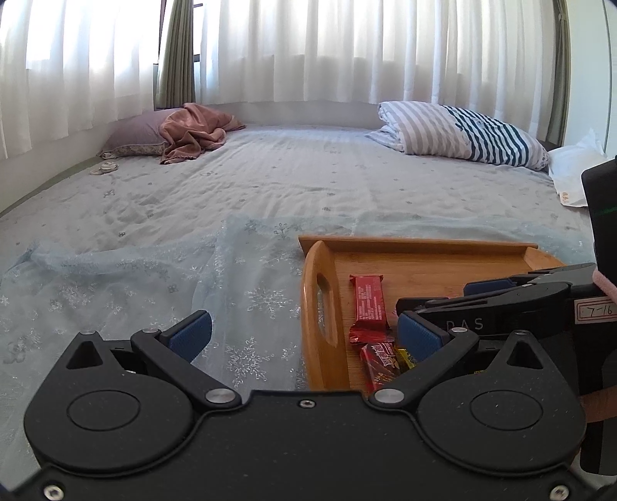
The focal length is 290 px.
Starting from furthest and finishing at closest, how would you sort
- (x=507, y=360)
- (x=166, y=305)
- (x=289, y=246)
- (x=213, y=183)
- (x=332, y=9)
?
(x=332, y=9)
(x=213, y=183)
(x=289, y=246)
(x=166, y=305)
(x=507, y=360)

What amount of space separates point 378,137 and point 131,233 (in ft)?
3.49

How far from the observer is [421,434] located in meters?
0.05

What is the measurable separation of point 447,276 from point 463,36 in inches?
63.34

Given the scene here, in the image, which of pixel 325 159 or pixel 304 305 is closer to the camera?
pixel 304 305

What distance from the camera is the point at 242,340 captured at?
0.23 meters

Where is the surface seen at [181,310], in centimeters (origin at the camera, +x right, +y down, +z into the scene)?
(-11.5, 6.2, 24.3)

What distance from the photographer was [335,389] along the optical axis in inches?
6.87

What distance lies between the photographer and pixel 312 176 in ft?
2.13

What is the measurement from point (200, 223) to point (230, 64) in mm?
1314

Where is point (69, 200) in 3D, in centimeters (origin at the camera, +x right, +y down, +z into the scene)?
(-58.8, -10.5, 52.6)

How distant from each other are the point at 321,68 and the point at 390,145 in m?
0.65

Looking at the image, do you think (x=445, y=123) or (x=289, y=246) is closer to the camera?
(x=289, y=246)

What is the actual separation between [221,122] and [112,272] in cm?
112.7

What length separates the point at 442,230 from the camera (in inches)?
16.42

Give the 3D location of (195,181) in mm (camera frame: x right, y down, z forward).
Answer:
(-254, -139, 610)

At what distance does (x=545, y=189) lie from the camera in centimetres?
78.7

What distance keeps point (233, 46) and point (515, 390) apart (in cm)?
169.1

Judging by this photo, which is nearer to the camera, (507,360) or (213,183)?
(507,360)

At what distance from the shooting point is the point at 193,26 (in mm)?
1135

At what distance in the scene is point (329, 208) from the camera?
481 mm

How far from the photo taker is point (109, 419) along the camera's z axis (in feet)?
0.13

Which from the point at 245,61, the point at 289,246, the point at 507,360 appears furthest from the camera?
the point at 245,61
